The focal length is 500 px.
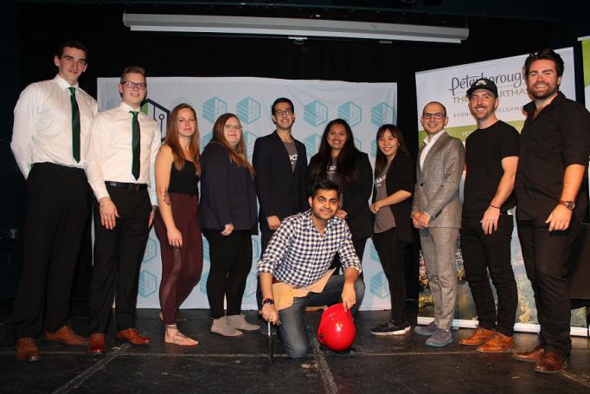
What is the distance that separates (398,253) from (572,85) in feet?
6.10

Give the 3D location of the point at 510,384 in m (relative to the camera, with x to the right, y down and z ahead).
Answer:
(1.12, 0.98, 2.59)

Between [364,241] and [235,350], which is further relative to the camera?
[364,241]

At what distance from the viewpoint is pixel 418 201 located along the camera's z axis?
12.4 ft

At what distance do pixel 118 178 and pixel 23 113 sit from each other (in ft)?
2.23

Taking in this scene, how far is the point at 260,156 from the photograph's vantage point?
13.1 feet

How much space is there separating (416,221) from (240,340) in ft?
5.04

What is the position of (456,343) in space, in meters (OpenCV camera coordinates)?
(1.14, 1.03, 3.52)

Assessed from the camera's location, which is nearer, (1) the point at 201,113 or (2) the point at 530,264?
(2) the point at 530,264

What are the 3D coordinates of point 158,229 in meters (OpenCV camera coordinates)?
(-0.96, 0.22, 3.49)

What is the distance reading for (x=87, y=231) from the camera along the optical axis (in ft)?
16.9

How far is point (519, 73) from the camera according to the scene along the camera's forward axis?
4067 millimetres

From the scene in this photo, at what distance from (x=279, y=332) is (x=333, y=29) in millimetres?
3153

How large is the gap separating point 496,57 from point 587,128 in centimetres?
300

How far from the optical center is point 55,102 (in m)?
3.18

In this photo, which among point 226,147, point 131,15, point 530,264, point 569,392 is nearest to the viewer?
point 569,392

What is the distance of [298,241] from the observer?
125 inches

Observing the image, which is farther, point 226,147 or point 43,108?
point 226,147

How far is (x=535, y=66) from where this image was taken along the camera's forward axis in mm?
2909

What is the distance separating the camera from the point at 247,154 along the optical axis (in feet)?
16.5

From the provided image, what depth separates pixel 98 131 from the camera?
10.5ft

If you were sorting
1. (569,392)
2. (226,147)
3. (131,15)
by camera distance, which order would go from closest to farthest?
(569,392), (226,147), (131,15)

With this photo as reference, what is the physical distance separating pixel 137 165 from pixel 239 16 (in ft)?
7.84
